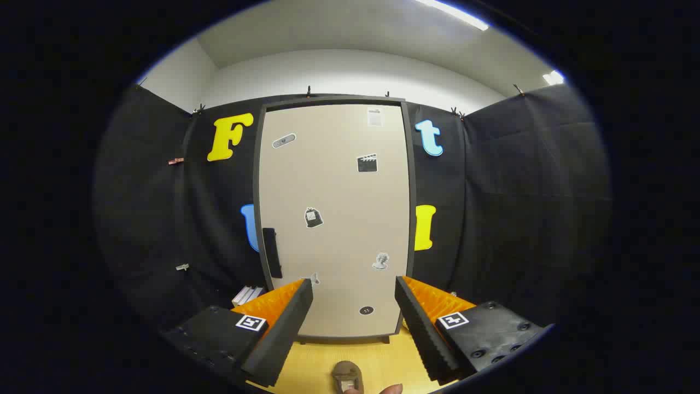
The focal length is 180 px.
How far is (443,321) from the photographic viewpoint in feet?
0.21

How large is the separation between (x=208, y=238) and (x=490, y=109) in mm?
1716

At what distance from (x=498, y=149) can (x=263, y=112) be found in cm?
102.6

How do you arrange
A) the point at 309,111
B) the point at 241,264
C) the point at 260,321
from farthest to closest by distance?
the point at 241,264, the point at 309,111, the point at 260,321

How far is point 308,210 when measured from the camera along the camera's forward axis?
38.5 centimetres

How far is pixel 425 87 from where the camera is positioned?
95.1 centimetres

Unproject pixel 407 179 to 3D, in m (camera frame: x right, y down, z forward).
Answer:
(0.118, -0.064, 0.388)

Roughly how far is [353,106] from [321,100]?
8.0 cm

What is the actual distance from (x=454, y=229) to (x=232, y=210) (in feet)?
4.18

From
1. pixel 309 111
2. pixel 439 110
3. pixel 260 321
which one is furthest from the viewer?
pixel 439 110

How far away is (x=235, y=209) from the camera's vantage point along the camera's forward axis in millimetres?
732

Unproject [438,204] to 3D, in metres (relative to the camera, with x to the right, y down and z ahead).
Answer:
(0.509, 0.001, 1.003)

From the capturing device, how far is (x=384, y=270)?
0.40 metres

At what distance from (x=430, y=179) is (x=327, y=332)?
39.49 inches

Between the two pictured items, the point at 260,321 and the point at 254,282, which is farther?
the point at 254,282

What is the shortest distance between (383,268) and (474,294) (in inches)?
33.93

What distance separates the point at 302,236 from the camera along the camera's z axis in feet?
1.27

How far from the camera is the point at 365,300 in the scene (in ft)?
1.35

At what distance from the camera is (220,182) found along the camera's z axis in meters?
0.71

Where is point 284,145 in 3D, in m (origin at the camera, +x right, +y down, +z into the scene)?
(-0.163, -0.156, 0.373)

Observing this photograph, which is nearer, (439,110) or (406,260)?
(406,260)

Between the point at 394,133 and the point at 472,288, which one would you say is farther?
the point at 472,288

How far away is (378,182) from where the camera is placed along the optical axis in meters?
0.39
